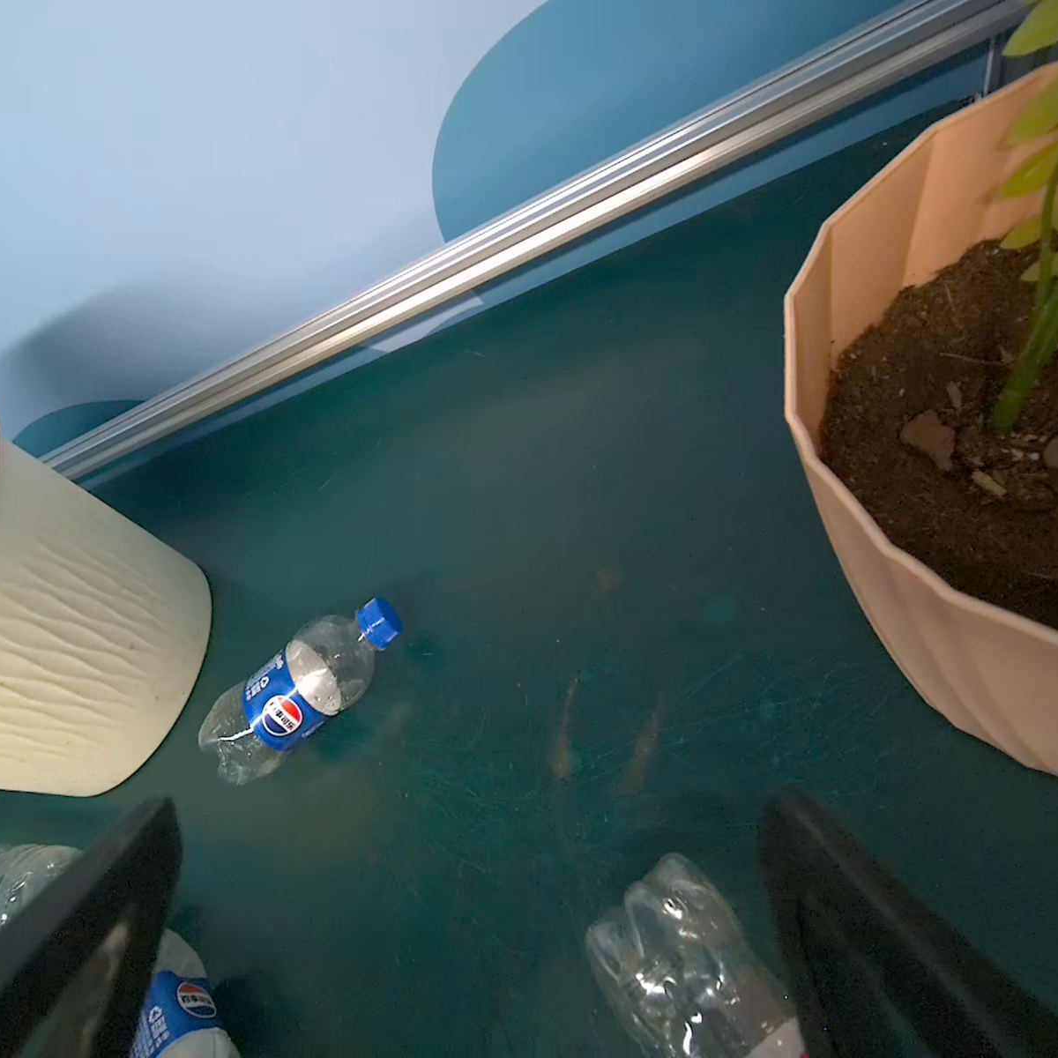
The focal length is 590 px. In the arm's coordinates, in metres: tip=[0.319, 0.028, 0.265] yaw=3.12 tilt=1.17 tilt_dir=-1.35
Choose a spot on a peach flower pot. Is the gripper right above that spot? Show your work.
Peach flower pot: at (969, 642)
Where the gripper would land: (699, 925)
Gap right in the image ≈ 0.097 m
Gap up in the image ≈ 0.052 m
Image right, in the arm's axes = (cos(yaw), sin(yaw)) = (cos(3.12), sin(3.12)) = (-1.000, 0.022)
Image up, in the arm's axes = (-sin(yaw), cos(yaw)) = (-0.022, -1.000)
Move = gap right × image right + gap up × image up = 0.097 × (-1.000, 0.022) + 0.052 × (-0.022, -1.000) = (-0.098, -0.050) m
New position = tip + move = (0.319, 0.028) + (-0.098, -0.050) = (0.221, -0.022) m
Length of the move = √((-0.098)² + (-0.050)²) = 0.110 m
Lined up (within 0.02 m)? 0.110 ≥ 0.02, so no
